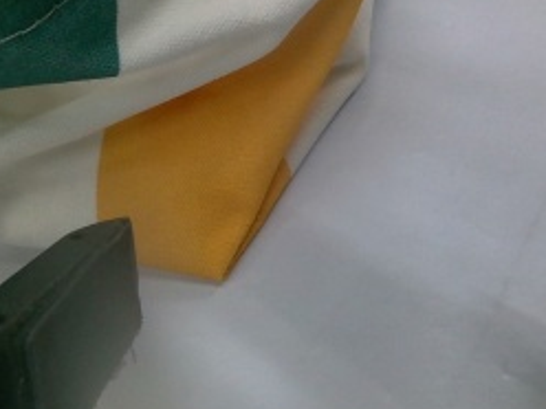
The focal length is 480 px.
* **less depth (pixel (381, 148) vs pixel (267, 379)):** Pixel (267, 379).
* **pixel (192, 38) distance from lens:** 112 mm.
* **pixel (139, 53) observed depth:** 110 mm.
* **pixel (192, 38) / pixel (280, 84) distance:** 33 mm.
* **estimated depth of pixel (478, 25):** 167 mm.
